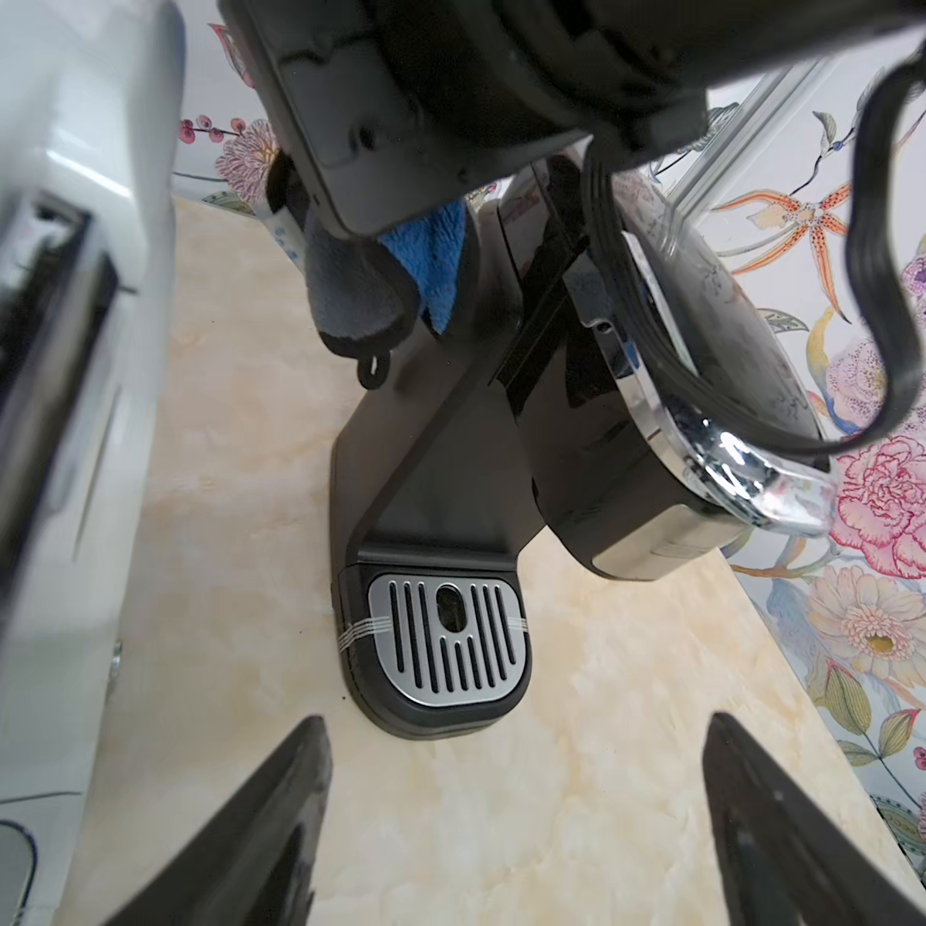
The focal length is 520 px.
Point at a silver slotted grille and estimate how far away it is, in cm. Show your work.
Location: (447, 667)
Endpoints: (343, 636), (525, 645)
Apparent size = √((525 - 343)² + (645 - 636)²) = 182 px
True size ≈ 10.7 cm
Distance from the camera = focal length × true size / apparent size = 520 × 10.7 / 182 = 30.6 cm
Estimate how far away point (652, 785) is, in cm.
35.1
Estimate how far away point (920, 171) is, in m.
0.527
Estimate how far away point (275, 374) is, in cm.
36.1
